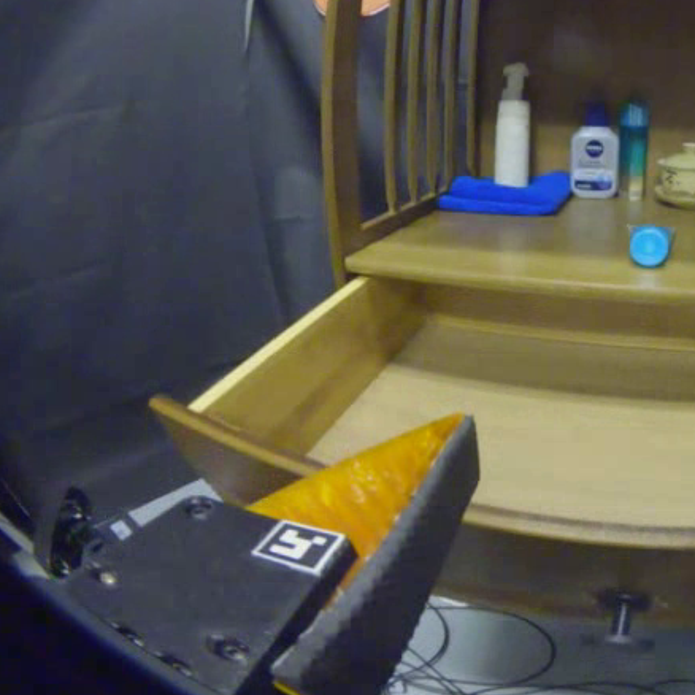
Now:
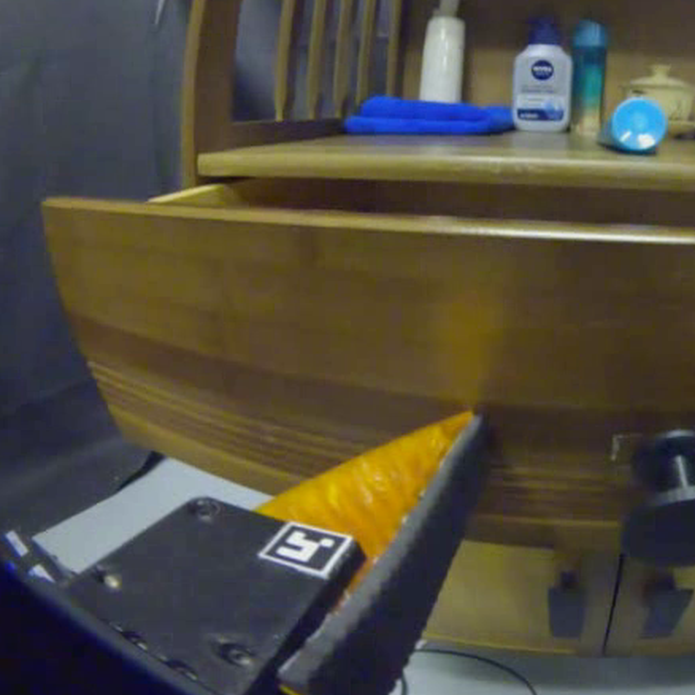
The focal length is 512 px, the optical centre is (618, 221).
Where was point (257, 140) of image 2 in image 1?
[376, 237]
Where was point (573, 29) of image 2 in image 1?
[619, 111]
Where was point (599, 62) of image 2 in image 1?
[642, 137]
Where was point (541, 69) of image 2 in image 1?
[593, 147]
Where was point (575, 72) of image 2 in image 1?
[621, 148]
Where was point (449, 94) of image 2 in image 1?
[519, 169]
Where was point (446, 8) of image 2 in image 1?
[513, 90]
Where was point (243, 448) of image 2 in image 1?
hidden
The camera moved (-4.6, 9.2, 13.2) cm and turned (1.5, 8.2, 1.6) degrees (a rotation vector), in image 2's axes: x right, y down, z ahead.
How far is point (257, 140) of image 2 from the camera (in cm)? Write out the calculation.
Match in image 1: (376, 237)
Lens distortion: too large to triangulate
Depth ≈ 27.6 cm
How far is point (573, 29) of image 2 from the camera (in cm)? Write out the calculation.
Match in image 1: (619, 111)
Lens distortion: too large to triangulate
Depth ≈ 54.0 cm
